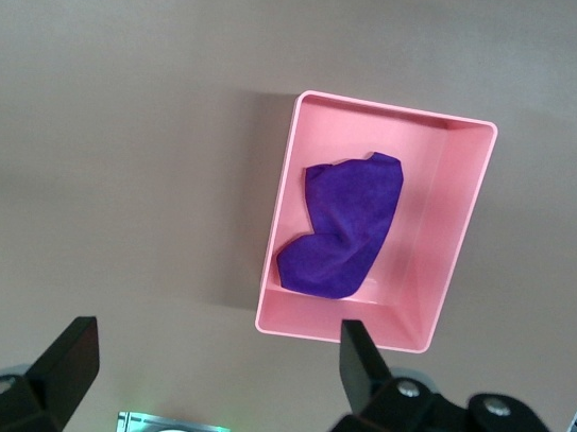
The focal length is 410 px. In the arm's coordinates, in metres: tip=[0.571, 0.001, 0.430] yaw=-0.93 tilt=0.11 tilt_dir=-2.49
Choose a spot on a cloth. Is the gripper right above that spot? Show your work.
Cloth: at (353, 193)
Going straight down, the gripper lands at: (240, 152)
Gap right in the image ≈ 0.157 m
Gap up in the image ≈ -0.055 m
Image right, in the arm's axes = (cos(yaw), sin(yaw)) = (cos(-0.93), sin(-0.93)) = (0.598, -0.802)
Image up, in the arm's axes = (-sin(yaw), cos(yaw)) = (0.802, 0.598)
Move = gap right × image right + gap up × image up = 0.157 × (0.598, -0.802) + (-0.055) × (0.802, 0.598) = (0.050, -0.159) m
Target = tip + move = (0.571, 0.001) + (0.050, -0.159) = (0.621, -0.158) m
Length of the move = √(0.050² + (-0.159)²) = 0.167 m
Lined up (within 0.02 m)? 0.167 ≥ 0.02, so no
